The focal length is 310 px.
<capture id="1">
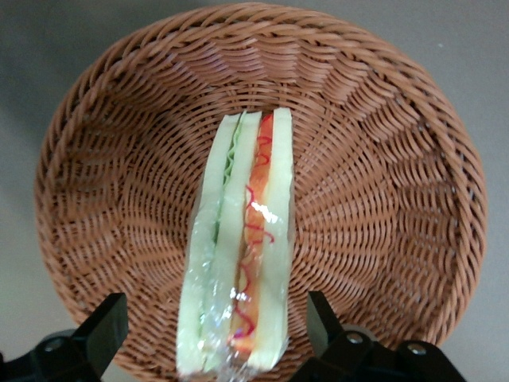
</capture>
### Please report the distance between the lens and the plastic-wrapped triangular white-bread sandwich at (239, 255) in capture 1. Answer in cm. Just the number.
15.4

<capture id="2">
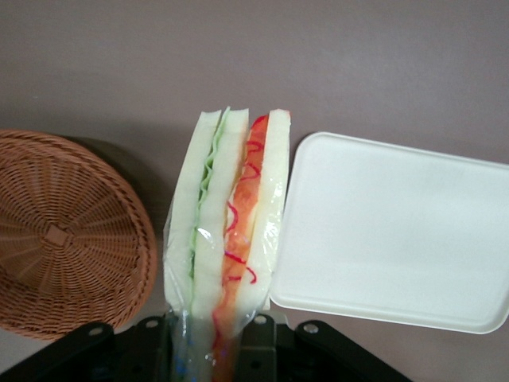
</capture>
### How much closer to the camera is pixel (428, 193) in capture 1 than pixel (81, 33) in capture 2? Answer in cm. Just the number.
16.5

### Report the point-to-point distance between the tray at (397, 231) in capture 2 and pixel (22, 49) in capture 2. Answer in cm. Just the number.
53.8

